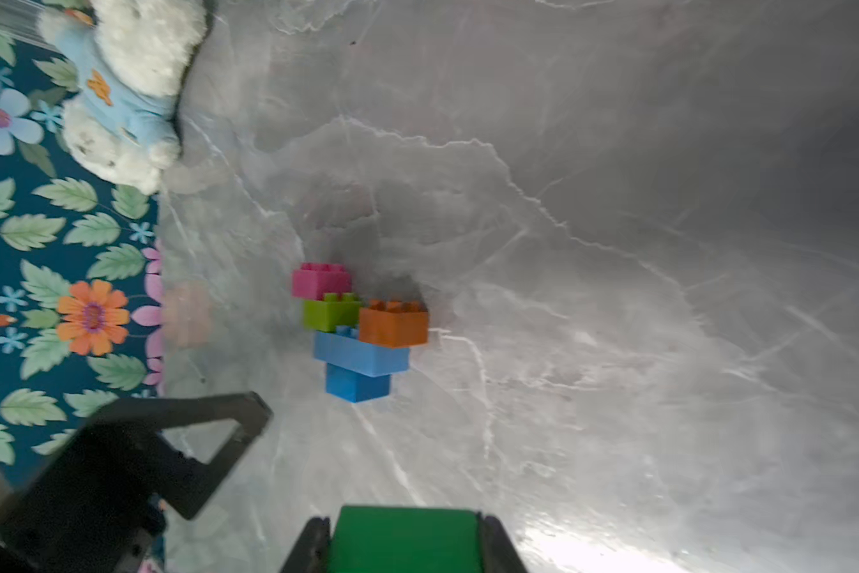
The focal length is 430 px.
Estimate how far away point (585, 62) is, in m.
0.201
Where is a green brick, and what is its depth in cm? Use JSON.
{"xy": [399, 561], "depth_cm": 8.3}
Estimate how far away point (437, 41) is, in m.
0.264
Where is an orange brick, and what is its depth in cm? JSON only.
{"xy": [393, 322], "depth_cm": 24.9}
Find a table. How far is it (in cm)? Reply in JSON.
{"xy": [621, 189], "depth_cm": 19.1}
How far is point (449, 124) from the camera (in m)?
0.257
